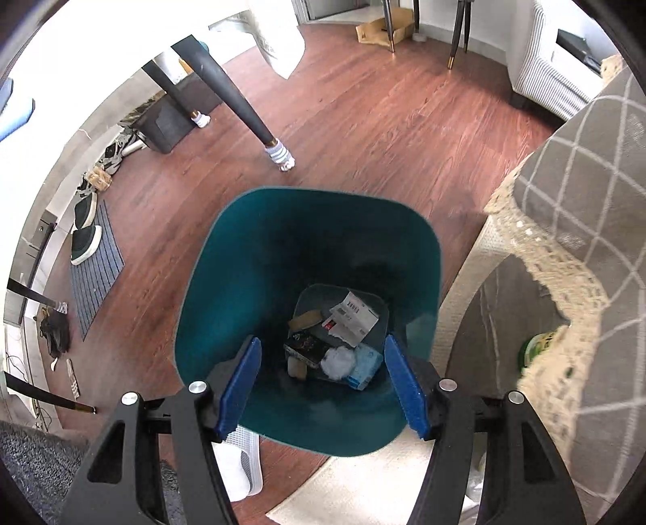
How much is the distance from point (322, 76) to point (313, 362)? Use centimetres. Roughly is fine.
Looks like 100 centimetres.
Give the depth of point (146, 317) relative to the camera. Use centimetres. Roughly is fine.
It's roughly 55 centimetres from the lens.
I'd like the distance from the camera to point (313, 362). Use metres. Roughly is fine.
Looks like 0.41 metres.
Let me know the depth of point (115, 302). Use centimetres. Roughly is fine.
It's 60 centimetres away.
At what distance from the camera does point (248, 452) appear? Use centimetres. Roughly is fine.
About 37 centimetres from the camera.
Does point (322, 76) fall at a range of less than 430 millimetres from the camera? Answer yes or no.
no
